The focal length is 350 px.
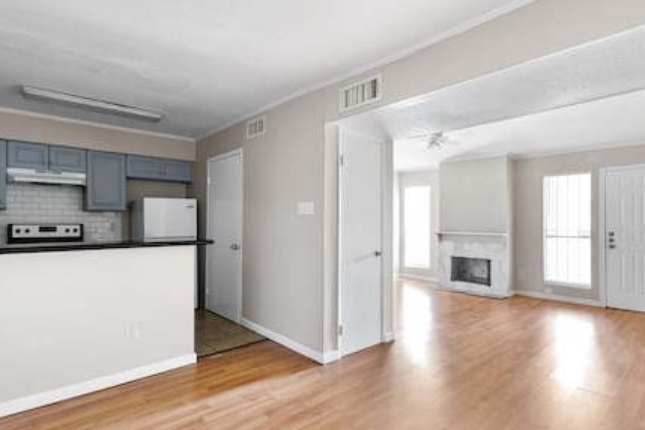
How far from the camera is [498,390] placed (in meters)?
2.91

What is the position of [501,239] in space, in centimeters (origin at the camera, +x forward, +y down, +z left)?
(670, 45, -306)

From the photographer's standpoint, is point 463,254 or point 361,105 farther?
point 463,254

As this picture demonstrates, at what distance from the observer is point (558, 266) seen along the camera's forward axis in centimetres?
649

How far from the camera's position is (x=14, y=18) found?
2.03m

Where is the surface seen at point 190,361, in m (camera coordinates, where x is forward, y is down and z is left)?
(3.01, 1.31, 1.20)

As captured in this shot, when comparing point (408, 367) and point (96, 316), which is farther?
point (408, 367)

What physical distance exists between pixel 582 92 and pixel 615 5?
2.69ft

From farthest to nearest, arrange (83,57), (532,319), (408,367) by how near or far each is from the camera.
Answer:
(532,319) > (408,367) > (83,57)

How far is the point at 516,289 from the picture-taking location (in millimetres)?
6866

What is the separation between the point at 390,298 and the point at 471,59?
2511 millimetres

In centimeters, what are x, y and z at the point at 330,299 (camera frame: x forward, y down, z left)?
(336, 80, -4)

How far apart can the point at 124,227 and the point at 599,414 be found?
16.9 feet

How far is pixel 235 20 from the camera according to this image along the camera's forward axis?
7.34 ft

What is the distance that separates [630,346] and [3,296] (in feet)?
18.7

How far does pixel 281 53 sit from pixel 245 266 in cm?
251

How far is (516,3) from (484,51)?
271 millimetres

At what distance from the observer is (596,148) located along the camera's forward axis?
6.14 metres

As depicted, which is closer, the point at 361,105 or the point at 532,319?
the point at 361,105

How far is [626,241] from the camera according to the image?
587 centimetres

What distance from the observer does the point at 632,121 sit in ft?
15.4

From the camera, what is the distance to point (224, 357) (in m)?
3.25

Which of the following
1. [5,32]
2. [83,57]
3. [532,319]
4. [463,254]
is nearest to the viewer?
[5,32]
